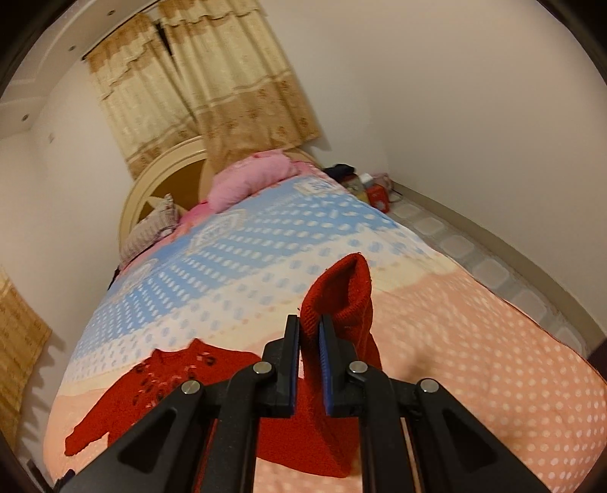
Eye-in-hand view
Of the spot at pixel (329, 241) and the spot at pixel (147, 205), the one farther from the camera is the spot at pixel (147, 205).
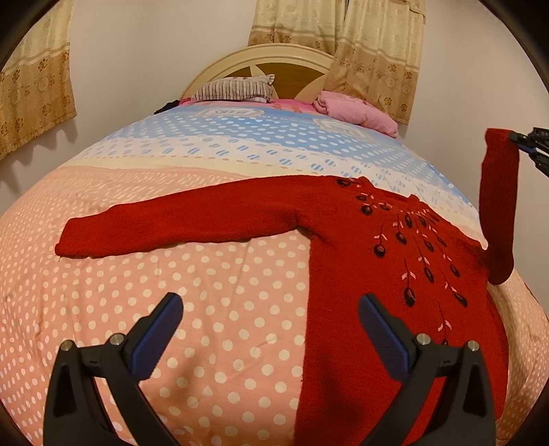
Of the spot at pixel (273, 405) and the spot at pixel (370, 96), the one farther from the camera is the spot at pixel (370, 96).
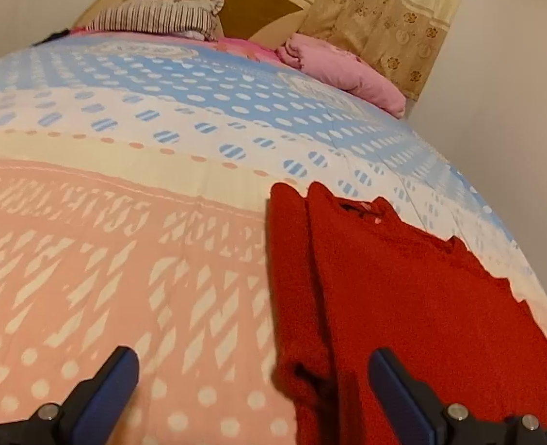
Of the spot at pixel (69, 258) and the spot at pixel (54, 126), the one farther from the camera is the spot at pixel (54, 126).
